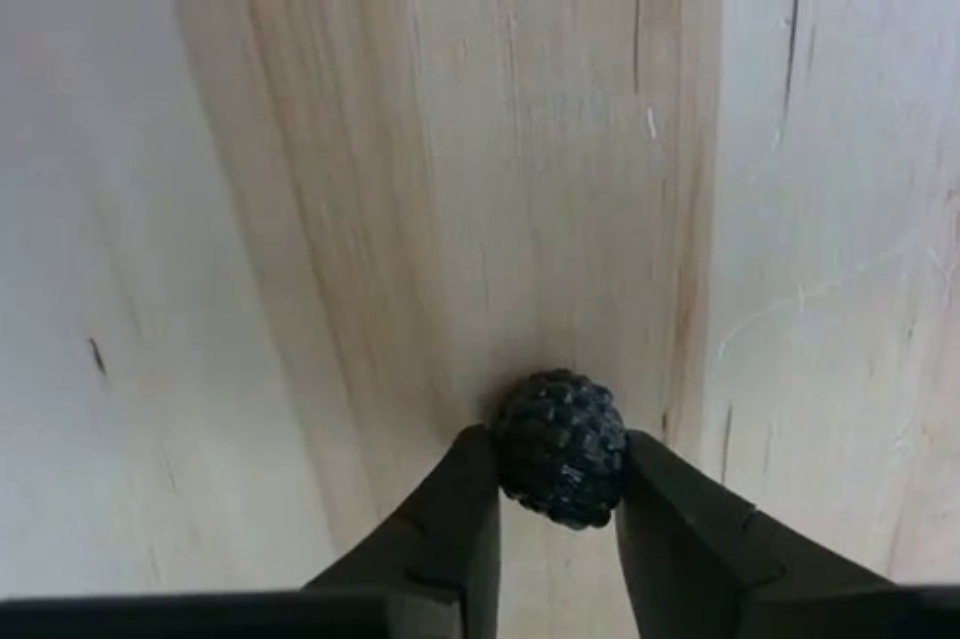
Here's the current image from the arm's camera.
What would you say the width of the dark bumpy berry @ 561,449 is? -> 21 millimetres
